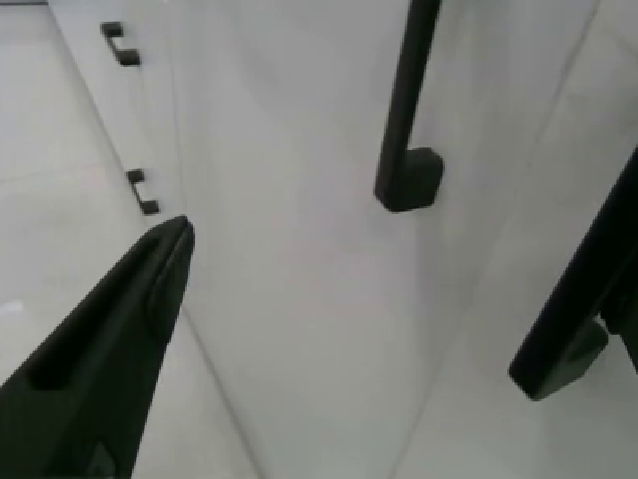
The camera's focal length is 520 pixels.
Q1. the camera and the surface at (434,0) more than 19 centimeters apart? Return a boolean.
A1. false

Q2. Tell me if the surface at (586,149) is nearer to the camera than 6.9 centimeters. Return a boolean.
A2. false

Q3. Please tell me the depth of the surface at (39,233) as seen from the camera. (in centimeters) Roughly is fine.
A3. 98

Q4. Quick one: the surface at (511,47) or the surface at (29,27), which is farther out from the camera?
A4. surface at (29,27)

Q5. Seen from the camera, which is farther off, the surface at (345,305) or the surface at (530,91)?
A5. surface at (345,305)

